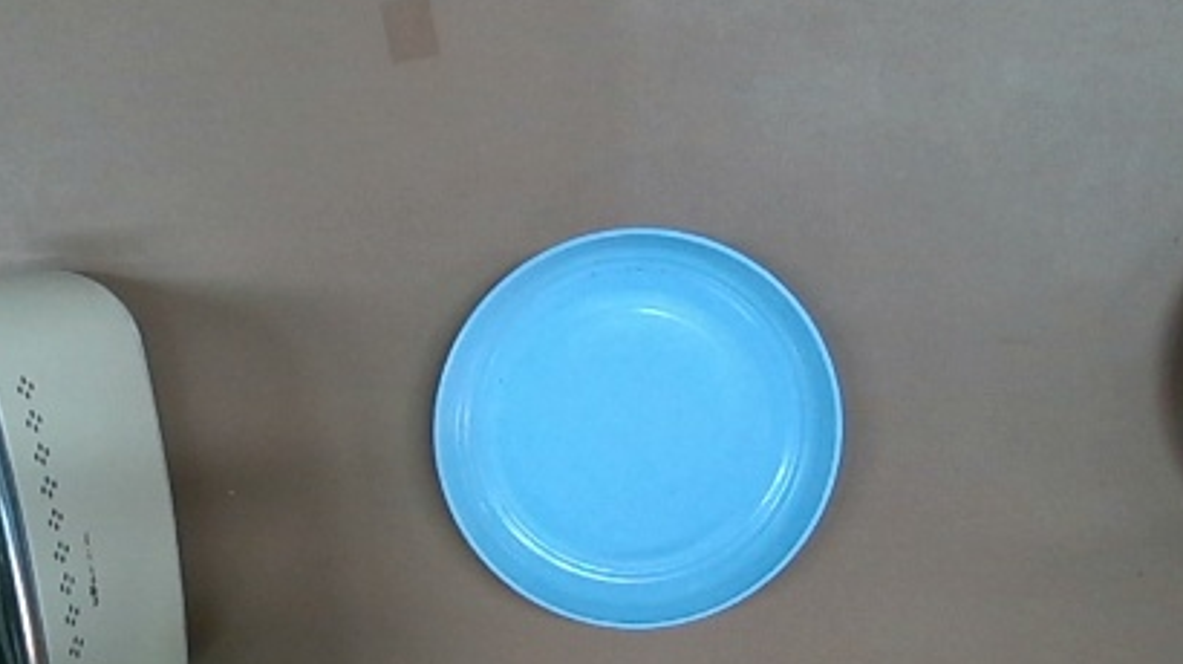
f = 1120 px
### How wide is the blue plate, so I know how far to open the claw (cm)? Tell me briefly.
Close to 19.7 centimeters.

